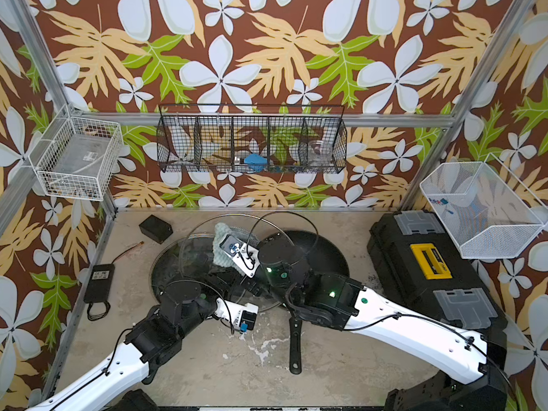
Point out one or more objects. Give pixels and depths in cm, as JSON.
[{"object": "blue object in basket", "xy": [256, 161], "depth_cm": 95.2}, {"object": "white mesh basket", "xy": [488, 213], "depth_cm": 83.2}, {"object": "small black box", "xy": [152, 226], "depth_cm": 114.6}, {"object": "black power adapter", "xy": [100, 284], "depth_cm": 100.1}, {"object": "white wire basket", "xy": [77, 157], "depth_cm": 87.1}, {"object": "black wire basket", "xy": [271, 139], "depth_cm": 99.6}]
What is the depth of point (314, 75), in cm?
86.0
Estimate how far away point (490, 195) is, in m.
0.823
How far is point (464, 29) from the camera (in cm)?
78.4
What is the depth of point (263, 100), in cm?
91.9
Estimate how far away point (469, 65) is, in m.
0.847
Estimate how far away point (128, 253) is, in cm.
109.6
